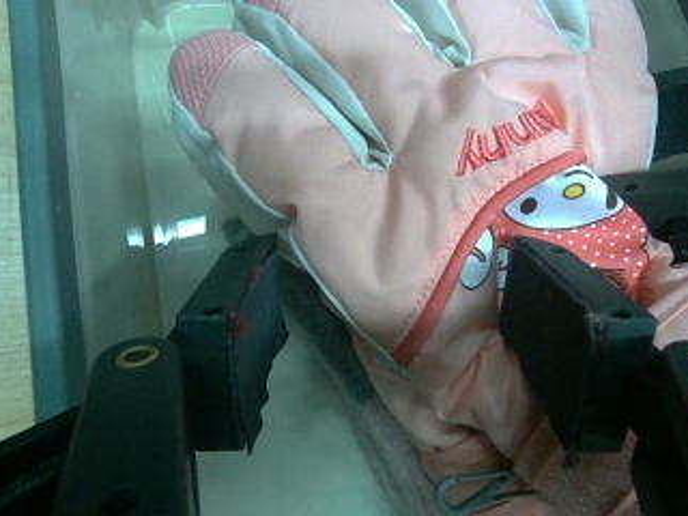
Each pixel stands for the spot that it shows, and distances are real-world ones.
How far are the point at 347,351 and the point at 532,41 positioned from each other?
0.366ft

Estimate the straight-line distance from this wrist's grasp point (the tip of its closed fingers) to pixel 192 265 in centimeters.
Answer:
8.1

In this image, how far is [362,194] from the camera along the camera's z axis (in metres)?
0.086

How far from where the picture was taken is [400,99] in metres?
0.088

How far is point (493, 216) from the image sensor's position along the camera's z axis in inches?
3.36

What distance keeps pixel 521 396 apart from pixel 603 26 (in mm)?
86

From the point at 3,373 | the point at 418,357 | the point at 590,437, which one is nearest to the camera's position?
the point at 590,437

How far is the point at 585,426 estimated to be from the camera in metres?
0.066

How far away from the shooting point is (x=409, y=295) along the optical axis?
0.283 ft

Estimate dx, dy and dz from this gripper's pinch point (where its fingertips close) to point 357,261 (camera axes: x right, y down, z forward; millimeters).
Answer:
(-9, -7, -27)

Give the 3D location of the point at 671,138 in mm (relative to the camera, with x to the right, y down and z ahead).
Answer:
(99, -36, 138)

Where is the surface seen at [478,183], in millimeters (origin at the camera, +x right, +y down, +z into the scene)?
(24, -13, 84)

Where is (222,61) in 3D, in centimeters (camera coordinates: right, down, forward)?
(-2.4, -3.9, 9.3)

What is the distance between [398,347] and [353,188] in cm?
3.2

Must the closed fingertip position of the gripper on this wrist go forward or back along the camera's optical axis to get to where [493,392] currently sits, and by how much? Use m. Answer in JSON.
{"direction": "back", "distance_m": 0.024}

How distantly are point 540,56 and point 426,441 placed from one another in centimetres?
8.5

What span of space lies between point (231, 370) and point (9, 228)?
128 millimetres

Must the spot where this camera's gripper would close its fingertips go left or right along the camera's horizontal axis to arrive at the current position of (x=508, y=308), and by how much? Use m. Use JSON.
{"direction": "right", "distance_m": 0.020}

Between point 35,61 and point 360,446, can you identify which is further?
point 360,446

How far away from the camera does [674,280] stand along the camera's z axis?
8.6 cm

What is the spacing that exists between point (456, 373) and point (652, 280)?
1.63 inches

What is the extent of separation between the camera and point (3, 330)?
145 mm

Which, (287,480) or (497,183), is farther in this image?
(287,480)

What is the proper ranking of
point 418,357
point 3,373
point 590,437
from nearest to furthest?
point 590,437 → point 418,357 → point 3,373

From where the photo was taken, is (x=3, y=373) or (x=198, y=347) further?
(x=3, y=373)

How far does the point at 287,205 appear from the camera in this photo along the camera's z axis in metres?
0.090

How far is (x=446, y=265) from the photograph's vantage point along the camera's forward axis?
0.086 m
